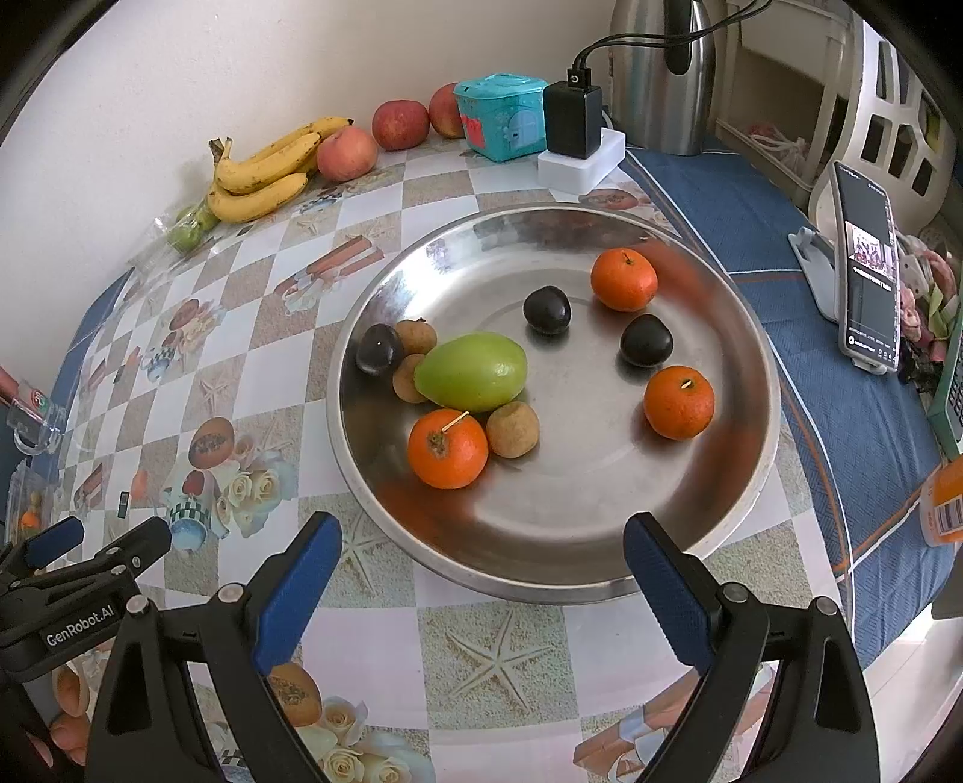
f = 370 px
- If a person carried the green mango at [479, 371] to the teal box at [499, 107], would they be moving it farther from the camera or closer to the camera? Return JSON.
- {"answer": "farther"}
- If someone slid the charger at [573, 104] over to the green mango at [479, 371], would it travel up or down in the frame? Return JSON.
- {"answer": "down"}
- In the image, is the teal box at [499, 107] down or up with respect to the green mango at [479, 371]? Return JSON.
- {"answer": "up"}
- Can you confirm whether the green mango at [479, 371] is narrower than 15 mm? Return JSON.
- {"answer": false}
